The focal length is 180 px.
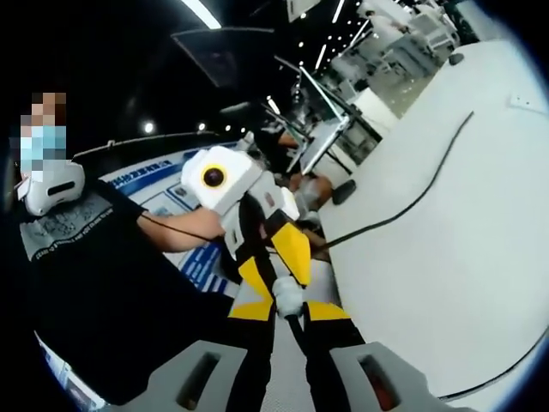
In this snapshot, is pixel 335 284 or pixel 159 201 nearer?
pixel 335 284

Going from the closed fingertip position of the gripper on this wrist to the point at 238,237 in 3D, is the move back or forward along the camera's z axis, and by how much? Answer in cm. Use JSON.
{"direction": "forward", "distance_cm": 5.0}

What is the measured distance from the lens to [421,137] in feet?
1.14

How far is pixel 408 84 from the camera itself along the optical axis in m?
2.16

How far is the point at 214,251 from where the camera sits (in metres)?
1.80

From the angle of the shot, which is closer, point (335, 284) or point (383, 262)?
point (383, 262)

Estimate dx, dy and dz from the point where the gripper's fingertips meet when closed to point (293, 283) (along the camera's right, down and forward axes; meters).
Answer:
(0.003, -0.015, -0.011)

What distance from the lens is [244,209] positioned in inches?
7.42

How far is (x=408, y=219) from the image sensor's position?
0.28 m

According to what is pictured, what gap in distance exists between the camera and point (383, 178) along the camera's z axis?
16.63 inches

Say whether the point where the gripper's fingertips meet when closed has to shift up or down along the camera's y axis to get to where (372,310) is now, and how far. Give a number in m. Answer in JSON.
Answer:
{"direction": "down", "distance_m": 0.087}

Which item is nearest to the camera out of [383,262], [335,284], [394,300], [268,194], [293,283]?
[293,283]

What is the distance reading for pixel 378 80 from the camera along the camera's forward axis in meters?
3.47

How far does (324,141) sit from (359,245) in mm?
421

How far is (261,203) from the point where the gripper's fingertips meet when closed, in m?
0.09

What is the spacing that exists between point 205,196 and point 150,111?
8.974ft

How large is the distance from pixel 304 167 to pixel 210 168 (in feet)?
1.70

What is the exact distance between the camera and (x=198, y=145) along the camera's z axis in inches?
124.50

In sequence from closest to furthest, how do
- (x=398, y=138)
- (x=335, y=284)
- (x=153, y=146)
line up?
(x=335, y=284), (x=398, y=138), (x=153, y=146)

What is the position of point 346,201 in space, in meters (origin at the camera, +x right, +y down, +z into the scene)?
(0.195, -0.038, 0.534)

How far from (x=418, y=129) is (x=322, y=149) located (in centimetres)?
33.6

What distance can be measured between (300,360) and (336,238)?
311 mm

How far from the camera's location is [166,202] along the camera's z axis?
1766 mm

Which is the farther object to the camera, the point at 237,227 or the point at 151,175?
the point at 151,175

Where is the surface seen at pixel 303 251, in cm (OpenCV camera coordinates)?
(1.5, 2.8, 13.2)

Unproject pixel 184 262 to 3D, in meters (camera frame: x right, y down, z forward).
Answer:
(-0.922, 0.458, 1.492)

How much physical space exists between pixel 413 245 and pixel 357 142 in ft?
8.39
